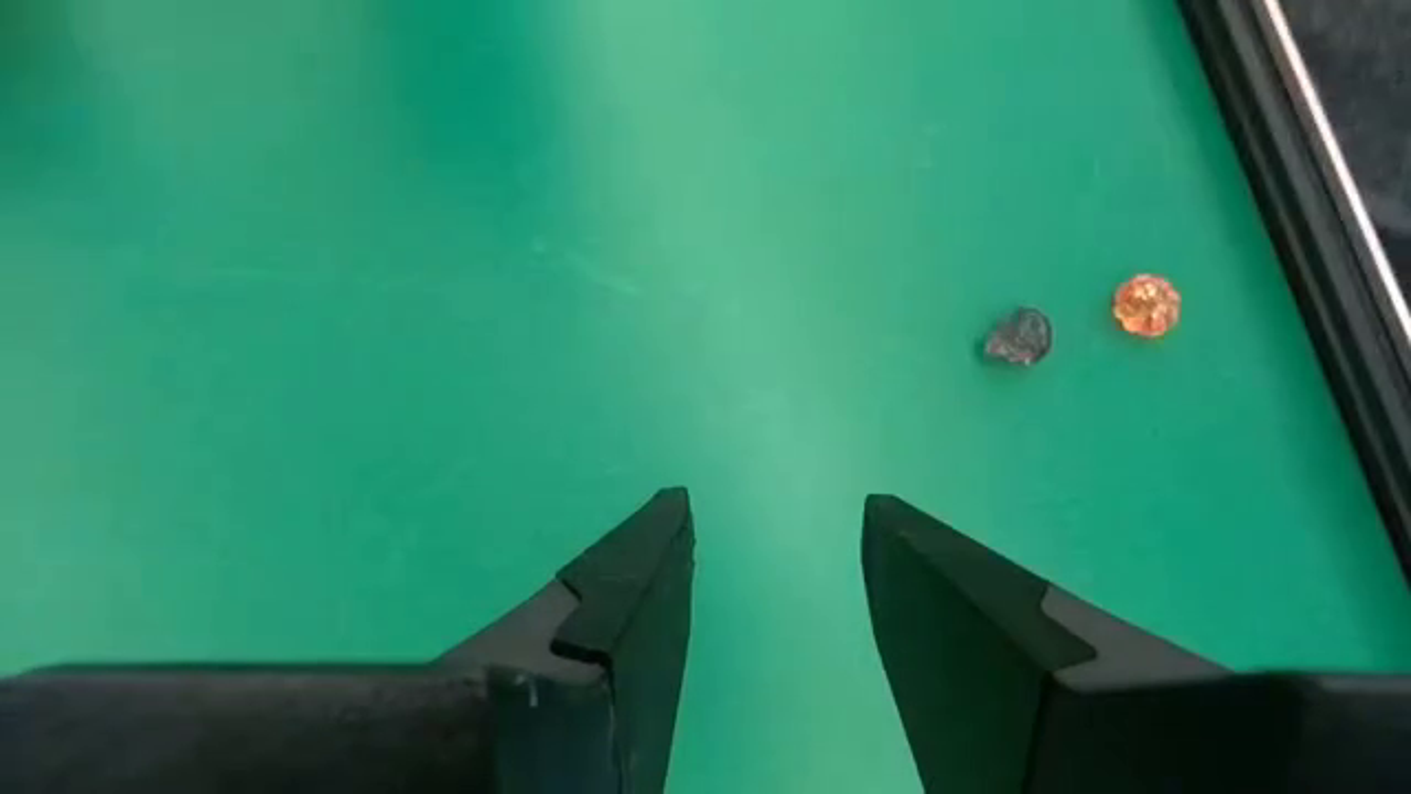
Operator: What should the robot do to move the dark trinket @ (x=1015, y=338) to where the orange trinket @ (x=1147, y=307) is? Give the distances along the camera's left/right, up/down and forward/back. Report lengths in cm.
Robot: 5.7 cm right; 1.3 cm up; 0.9 cm forward
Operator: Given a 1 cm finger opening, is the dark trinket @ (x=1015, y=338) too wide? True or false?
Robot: true
